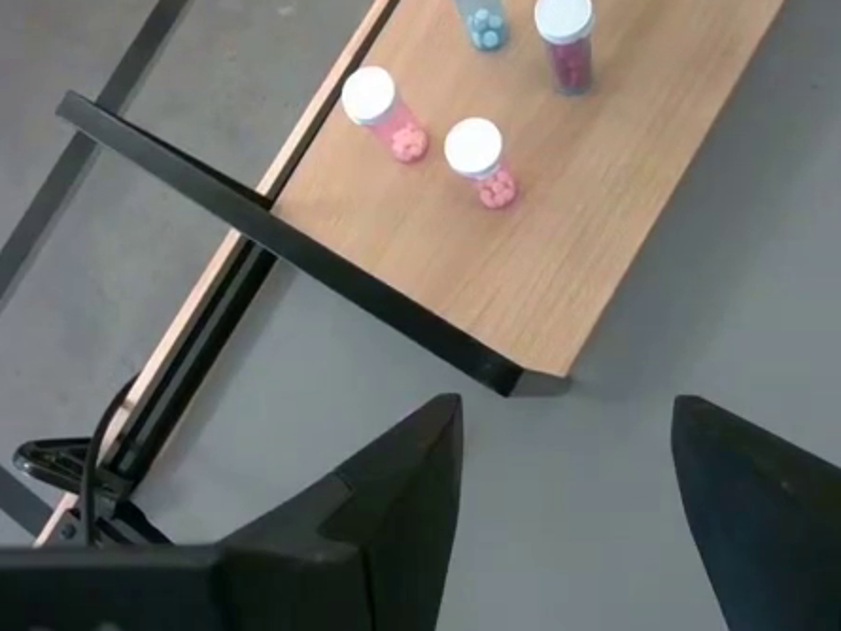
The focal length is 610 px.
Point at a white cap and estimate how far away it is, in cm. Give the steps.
Pixel: (566, 17)
Opposite edges: (535, 23), (593, 4)
Size in the image = √((593 − 535)² + (23 − 4)²) = 61 px
Real size ≈ 2.7 cm
Distance from the camera = focal length × real size ÷ size in the image = 610 × 2.7 ÷ 61 = 27.0 cm
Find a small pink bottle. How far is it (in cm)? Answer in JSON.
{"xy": [371, 102], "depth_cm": 28.8}
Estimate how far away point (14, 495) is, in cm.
121.6
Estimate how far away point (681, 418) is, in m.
0.101
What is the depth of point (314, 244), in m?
0.204
